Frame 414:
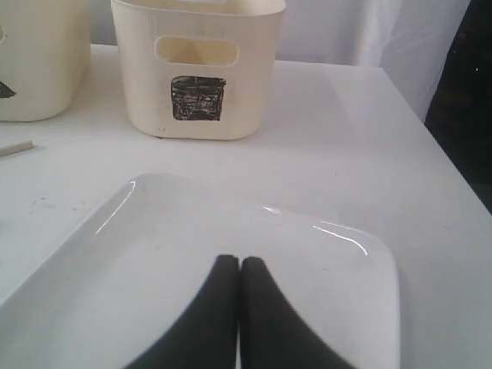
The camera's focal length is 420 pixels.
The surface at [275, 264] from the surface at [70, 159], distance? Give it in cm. The direct distance between the surface at [275, 264] and the surface at [70, 159] works out to 24.7cm.
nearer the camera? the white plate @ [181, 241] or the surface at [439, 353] Looking at the white plate @ [181, 241] and the surface at [439, 353], what sits nearer the lens is the surface at [439, 353].
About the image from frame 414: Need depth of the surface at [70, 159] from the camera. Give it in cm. Looking through the camera, the surface at [70, 159] is about 44.0cm away.
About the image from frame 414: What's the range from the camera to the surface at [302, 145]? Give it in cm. The camera sees the surface at [302, 145] at a depth of 50.8cm.
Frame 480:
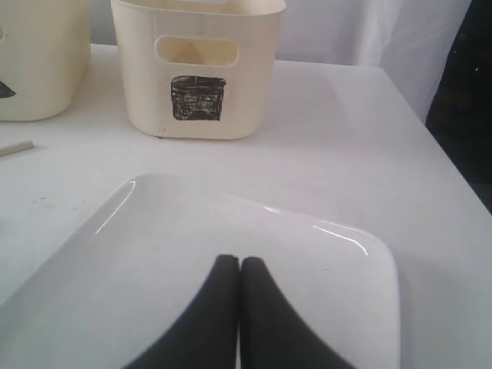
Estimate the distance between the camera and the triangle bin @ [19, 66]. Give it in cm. The camera is separated from the triangle bin @ [19, 66] by 43.8cm.
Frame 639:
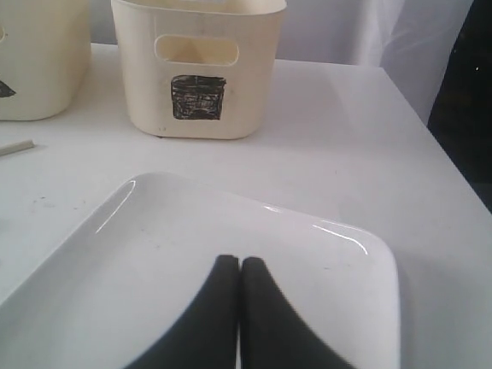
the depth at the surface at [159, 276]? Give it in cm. From where the picture was taken, the surface at [159, 276] is about 32.1cm away.
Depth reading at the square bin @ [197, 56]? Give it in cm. The estimated depth of the square bin @ [197, 56] from the camera is 56.5cm.
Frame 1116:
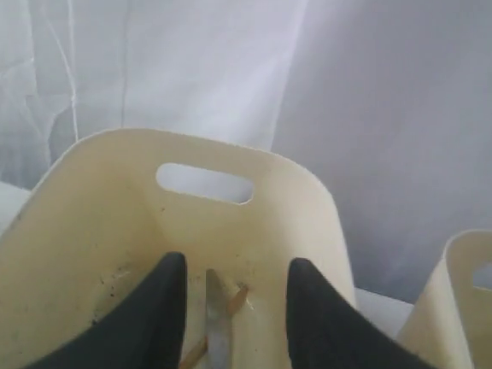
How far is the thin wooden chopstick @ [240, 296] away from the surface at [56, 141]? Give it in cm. The thin wooden chopstick @ [240, 296] and the surface at [56, 141] are 28.9cm apart.
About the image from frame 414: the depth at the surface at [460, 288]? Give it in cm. In camera coordinates, the surface at [460, 288] has a depth of 34.4cm.
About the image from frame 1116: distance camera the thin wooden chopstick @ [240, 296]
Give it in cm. From the look of it, the thin wooden chopstick @ [240, 296] is 37.2cm from the camera.
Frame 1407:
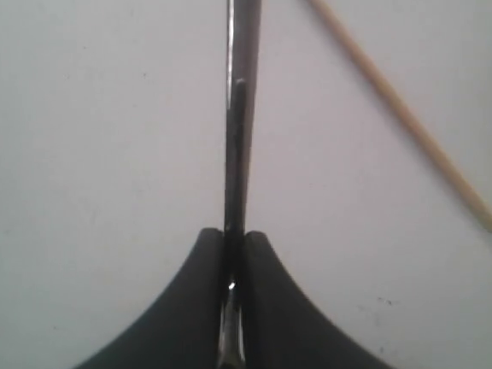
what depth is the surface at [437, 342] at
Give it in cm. From the look of it, the surface at [437, 342] is 29.4cm from the camera.
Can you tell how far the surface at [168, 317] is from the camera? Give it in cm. Looking through the camera, the surface at [168, 317] is about 8.2cm away.
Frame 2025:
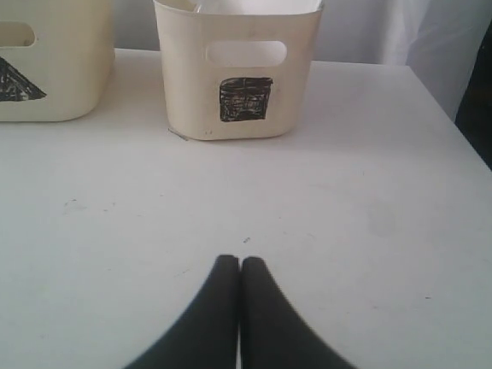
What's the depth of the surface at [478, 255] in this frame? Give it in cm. Looking through the camera, the surface at [478, 255] is about 36.8cm away.
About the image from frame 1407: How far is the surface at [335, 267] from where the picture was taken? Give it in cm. The camera sees the surface at [335, 267] at a depth of 28.4cm.
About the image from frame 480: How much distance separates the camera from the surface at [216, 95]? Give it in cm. The distance between the lens and the surface at [216, 95] is 44.4cm.
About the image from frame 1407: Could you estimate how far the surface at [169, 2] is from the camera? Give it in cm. Relative to the camera, the surface at [169, 2] sits at a depth of 26.5cm.
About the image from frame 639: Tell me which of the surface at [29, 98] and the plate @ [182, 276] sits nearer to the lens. Between the surface at [29, 98] and the plate @ [182, 276], the one closer to the camera is the plate @ [182, 276].
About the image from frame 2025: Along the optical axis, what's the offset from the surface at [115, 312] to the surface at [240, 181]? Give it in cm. The surface at [240, 181] is farther from the camera than the surface at [115, 312] by 13.2cm.
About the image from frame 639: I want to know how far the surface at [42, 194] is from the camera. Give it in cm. From the lens, the surface at [42, 194] is about 38.8cm away.
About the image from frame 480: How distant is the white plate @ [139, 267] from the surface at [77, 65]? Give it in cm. distance from the surface at [77, 65] to the white plate @ [139, 267] is roughly 34.6cm
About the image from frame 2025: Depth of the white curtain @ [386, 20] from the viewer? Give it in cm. The distance from the camera to the white curtain @ [386, 20] is 76.1cm.
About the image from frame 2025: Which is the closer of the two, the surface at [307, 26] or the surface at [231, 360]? Measured from the camera, the closer of the surface at [307, 26] and the surface at [231, 360] is the surface at [231, 360].
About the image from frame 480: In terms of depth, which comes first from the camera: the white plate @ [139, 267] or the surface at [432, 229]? In the comparison between the white plate @ [139, 267] and the surface at [432, 229], the closer to the camera is the white plate @ [139, 267].
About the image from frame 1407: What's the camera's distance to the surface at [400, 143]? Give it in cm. The scene depth at the surface at [400, 143] is 27.7cm.
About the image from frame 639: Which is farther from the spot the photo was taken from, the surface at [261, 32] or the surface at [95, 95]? Given the surface at [261, 32] and the surface at [95, 95], the farther one from the lens is the surface at [95, 95].
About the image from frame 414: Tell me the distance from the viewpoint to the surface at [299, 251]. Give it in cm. Looking through the camera, the surface at [299, 251] is about 35.3cm away.
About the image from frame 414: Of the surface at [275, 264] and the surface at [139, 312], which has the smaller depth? Comparing the surface at [275, 264] with the surface at [139, 312], the nearer to the camera is the surface at [139, 312].
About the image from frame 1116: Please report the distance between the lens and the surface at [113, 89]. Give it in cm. The estimated depth of the surface at [113, 89] from the camera is 43.2cm.
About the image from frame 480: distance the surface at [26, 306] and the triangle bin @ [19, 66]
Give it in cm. The vector from the surface at [26, 306] to the triangle bin @ [19, 66] has a length of 27.6cm.
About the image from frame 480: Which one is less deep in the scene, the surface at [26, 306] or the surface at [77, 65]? From the camera's viewpoint, the closer of the surface at [26, 306] and the surface at [77, 65] is the surface at [26, 306].
